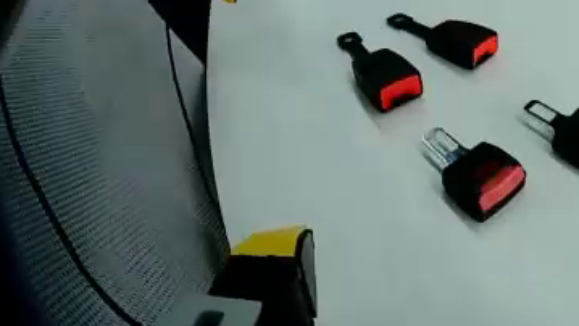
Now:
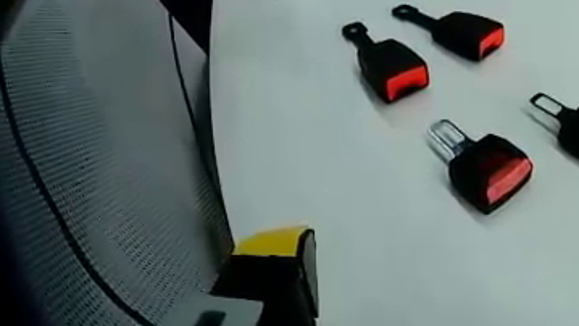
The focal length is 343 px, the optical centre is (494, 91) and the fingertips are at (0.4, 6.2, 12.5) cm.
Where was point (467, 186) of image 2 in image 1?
[461, 194]
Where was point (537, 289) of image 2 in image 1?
[531, 296]
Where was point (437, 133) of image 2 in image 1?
[431, 141]
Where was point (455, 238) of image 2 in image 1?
[451, 244]
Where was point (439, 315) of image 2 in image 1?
[433, 322]
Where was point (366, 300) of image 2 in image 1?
[364, 304]
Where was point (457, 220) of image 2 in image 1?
[452, 227]
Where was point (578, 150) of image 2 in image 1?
[572, 157]
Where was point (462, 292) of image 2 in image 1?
[456, 299]
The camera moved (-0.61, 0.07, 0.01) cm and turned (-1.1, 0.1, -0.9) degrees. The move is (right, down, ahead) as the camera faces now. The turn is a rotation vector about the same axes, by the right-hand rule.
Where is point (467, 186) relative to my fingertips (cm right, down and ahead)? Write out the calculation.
Same point in image 1: (461, 194)
Lens distortion: small
With the camera's turn undone = (461, 194) rotated by (1.1, -0.1, 0.9) degrees = (459, 186)
Shift in x = 459 − 467 = -8 px, too small to triangulate
Depth ≈ 24.0 cm
Right of the camera ≈ -1.9 cm
Down from the camera ≈ 6.8 cm
From the fingertips = (right, down, depth) − fingertips = (-1.9, 6.8, 24.0) − (0.4, 6.2, 12.5) = (-2.3, 0.6, 11.5) cm
Between the fingers? no
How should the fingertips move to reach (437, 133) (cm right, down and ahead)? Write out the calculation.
Same point in image 1: (431, 141)
Lens distortion: small
With the camera's turn undone = (431, 141) rotated by (1.1, -0.1, 0.9) degrees = (430, 133)
Shift in x = 430 − 437 = -7 px, too small to triangulate
Depth ≈ 29.4 cm
Right of the camera = (x − centre x) × depth / focal length = (437 − 494) × 29.4 / 343 = -4.9 cm
Down from the camera = (y − centre y) × depth / focal length = (133 − 91) × 29.4 / 343 = 3.6 cm
From the fingertips = (right, down, depth) − fingertips = (-4.9, 3.6, 29.4) − (0.4, 6.2, 12.5) = (-5.3, -2.6, 16.9) cm
Between the fingers? no
